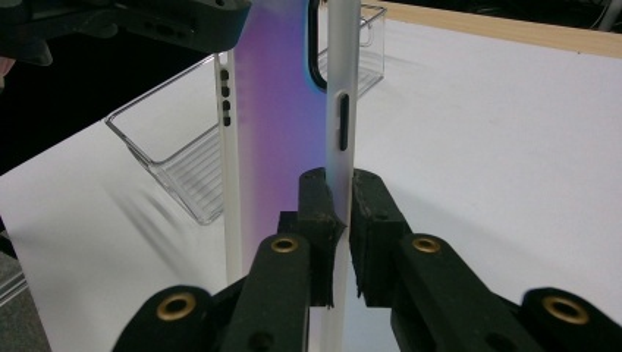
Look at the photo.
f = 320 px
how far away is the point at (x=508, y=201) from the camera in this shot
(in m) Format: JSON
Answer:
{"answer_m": 0.224}
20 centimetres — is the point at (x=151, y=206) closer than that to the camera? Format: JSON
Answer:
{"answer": false}
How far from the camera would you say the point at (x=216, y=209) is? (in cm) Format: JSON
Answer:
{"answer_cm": 26.4}
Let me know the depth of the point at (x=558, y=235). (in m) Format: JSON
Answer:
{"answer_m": 0.202}
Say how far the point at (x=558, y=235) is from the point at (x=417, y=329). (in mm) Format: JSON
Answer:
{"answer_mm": 194}
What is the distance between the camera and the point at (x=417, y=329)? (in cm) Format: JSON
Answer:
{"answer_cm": 6.4}
